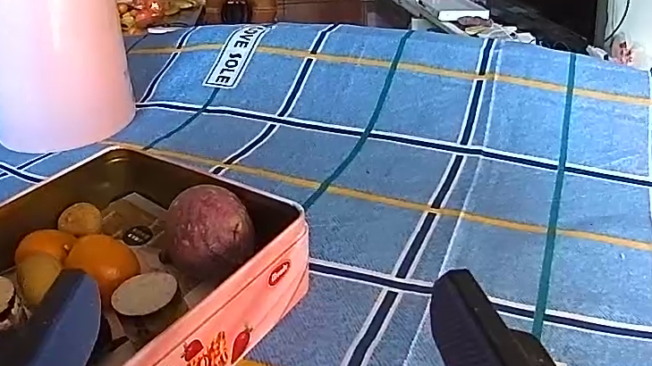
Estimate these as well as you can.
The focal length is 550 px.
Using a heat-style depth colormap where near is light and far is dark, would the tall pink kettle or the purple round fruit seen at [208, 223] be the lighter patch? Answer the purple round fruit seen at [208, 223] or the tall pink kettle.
the purple round fruit
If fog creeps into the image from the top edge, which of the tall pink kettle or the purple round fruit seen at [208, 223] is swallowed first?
the tall pink kettle
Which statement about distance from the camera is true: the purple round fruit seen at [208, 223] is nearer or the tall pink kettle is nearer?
the purple round fruit is nearer
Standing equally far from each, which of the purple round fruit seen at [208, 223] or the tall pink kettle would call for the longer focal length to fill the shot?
the purple round fruit
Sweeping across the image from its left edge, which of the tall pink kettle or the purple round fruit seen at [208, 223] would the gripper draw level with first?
the tall pink kettle
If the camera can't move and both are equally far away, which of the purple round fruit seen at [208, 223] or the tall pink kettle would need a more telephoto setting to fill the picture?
the purple round fruit
